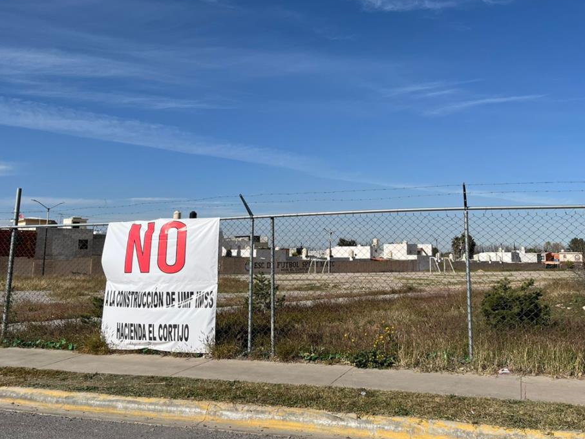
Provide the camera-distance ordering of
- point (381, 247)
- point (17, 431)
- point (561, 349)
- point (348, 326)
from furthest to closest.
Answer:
point (381, 247) > point (348, 326) > point (561, 349) > point (17, 431)

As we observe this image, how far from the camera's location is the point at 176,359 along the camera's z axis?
8.83 metres

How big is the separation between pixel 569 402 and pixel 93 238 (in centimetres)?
6246

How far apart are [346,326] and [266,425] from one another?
4.90m

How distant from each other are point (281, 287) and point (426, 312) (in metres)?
12.8

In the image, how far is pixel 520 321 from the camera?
9.02 metres

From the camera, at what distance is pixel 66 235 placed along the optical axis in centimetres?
6407

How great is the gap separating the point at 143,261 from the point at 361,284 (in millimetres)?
5638

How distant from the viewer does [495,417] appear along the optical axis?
17.2 feet

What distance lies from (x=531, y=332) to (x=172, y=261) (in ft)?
19.1

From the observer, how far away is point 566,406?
5516 mm

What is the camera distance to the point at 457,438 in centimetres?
505

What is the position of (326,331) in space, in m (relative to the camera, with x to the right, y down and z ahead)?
(0.61, 1.96, 9.68)

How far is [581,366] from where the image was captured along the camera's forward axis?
6922 millimetres

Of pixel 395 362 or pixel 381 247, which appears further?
pixel 381 247

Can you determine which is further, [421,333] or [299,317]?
[299,317]

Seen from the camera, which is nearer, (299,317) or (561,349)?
(561,349)

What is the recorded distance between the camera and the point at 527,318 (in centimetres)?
899

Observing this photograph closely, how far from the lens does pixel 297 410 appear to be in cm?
578

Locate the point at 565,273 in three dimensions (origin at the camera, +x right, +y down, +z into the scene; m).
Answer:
(6.90, 1.38, 13.60)

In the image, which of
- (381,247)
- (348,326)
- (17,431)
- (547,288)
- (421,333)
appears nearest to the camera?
(17,431)

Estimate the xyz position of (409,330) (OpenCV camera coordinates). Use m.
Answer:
(1.94, 1.83, 9.04)

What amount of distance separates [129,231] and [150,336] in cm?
186
